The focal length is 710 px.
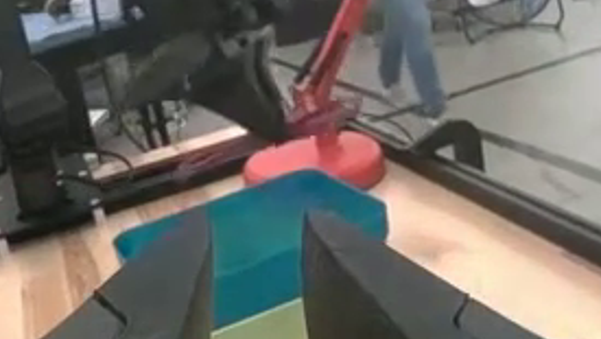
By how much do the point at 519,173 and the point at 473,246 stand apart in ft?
7.53

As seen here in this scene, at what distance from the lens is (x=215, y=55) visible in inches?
18.04

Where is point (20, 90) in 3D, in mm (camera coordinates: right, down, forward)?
(-288, -80, 691)

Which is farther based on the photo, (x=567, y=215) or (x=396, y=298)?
(x=567, y=215)

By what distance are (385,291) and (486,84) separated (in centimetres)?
377.6

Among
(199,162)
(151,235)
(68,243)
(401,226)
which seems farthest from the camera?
(199,162)

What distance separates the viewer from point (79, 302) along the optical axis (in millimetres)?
604

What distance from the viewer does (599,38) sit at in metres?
3.94

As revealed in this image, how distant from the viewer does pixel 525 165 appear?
9.307 feet

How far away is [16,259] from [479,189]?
0.46 metres

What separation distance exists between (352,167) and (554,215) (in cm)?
19.8

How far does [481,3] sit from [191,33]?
14.215 ft

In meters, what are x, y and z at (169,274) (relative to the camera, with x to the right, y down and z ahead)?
(-0.015, 0.012, 0.081)

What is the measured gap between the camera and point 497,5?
4.50 meters

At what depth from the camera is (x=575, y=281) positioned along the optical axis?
52.7cm

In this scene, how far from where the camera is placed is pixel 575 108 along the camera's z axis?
3.28m

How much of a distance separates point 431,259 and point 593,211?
202.8 centimetres

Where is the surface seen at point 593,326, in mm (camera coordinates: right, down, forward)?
(177, 96, 478)

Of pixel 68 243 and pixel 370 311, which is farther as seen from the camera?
pixel 68 243

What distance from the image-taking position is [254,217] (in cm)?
58.2

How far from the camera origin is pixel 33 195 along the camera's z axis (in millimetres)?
751

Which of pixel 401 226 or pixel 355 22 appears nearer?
pixel 401 226

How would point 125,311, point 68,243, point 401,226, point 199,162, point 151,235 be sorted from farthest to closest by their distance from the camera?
point 199,162 → point 68,243 → point 401,226 → point 151,235 → point 125,311
